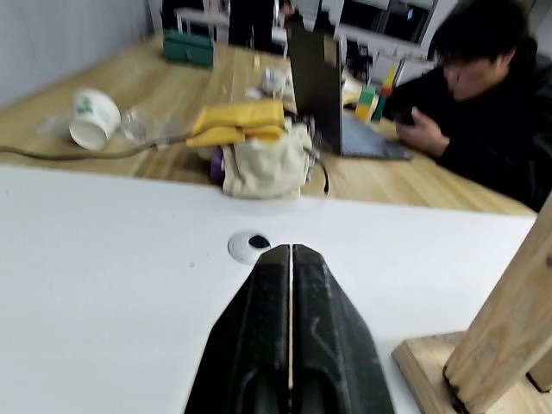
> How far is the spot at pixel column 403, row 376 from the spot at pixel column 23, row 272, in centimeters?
Around 37.1 centimetres
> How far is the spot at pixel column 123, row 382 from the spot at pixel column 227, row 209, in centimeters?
Around 23.7 centimetres
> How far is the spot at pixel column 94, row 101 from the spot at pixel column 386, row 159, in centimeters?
Around 63.4 centimetres
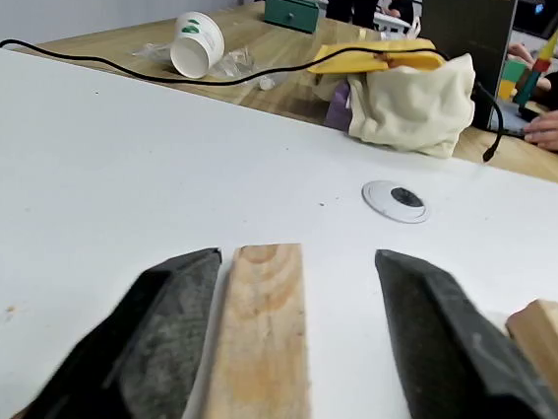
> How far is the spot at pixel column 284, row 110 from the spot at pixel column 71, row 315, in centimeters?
Around 33.5 centimetres
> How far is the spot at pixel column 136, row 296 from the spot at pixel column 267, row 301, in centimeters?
Around 8.1 centimetres
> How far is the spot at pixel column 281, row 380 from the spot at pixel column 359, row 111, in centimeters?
Around 31.0 centimetres
